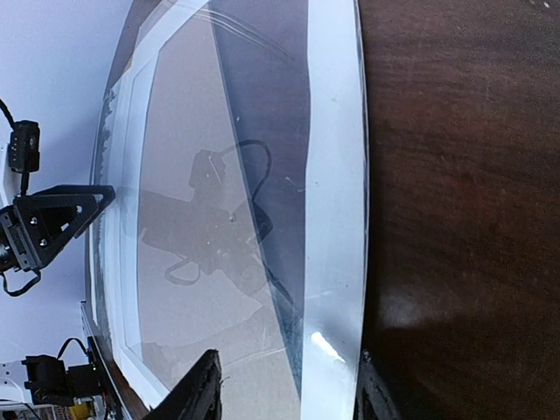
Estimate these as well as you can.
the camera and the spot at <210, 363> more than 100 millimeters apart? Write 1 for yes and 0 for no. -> 0
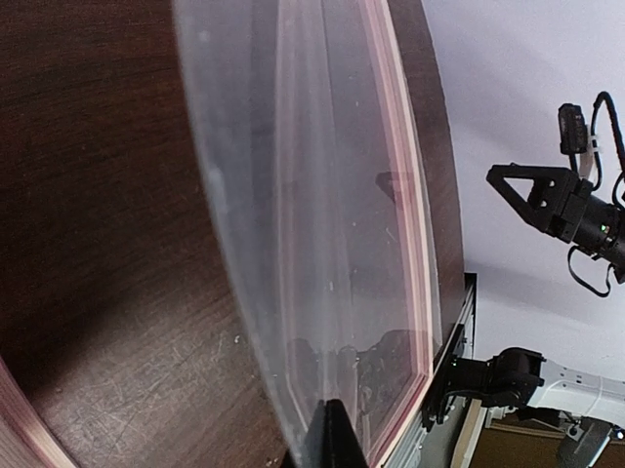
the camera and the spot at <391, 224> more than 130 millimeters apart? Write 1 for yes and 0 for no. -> 1
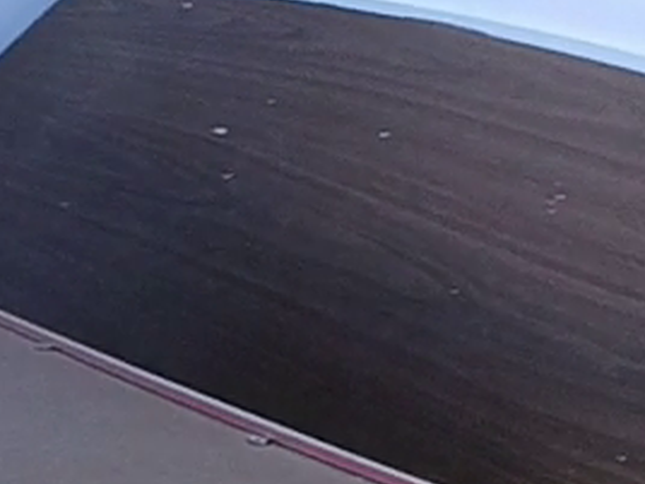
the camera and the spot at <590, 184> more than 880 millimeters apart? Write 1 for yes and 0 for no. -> 0
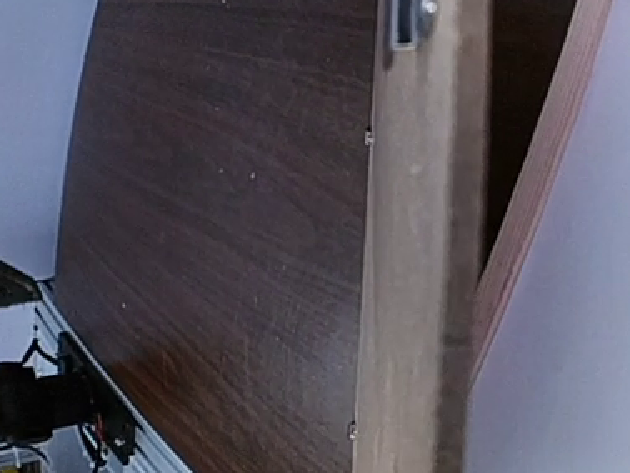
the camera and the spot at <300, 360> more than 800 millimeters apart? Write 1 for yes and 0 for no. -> 0
